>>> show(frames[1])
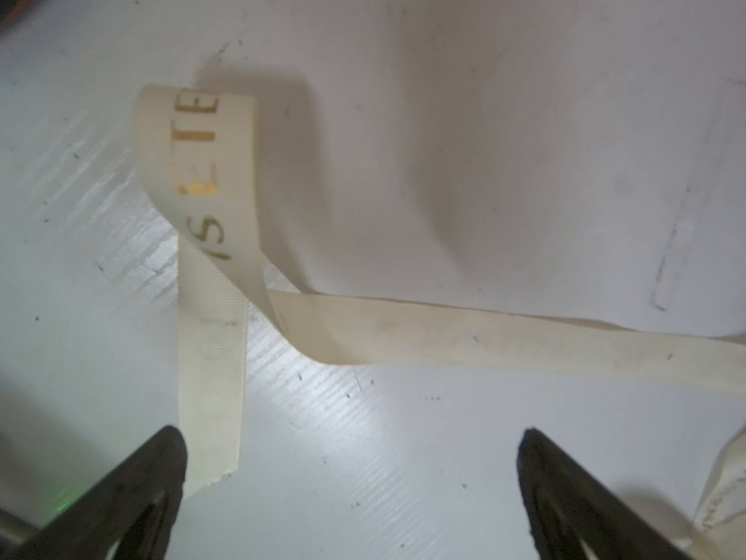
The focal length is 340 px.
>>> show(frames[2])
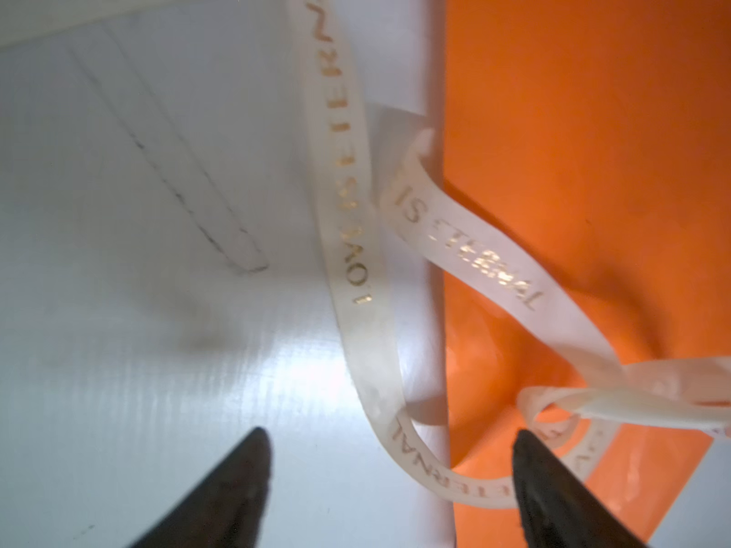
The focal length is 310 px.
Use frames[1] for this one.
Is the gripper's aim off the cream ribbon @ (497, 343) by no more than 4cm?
no
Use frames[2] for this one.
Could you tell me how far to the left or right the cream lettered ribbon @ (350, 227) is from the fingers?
left: 1.6cm
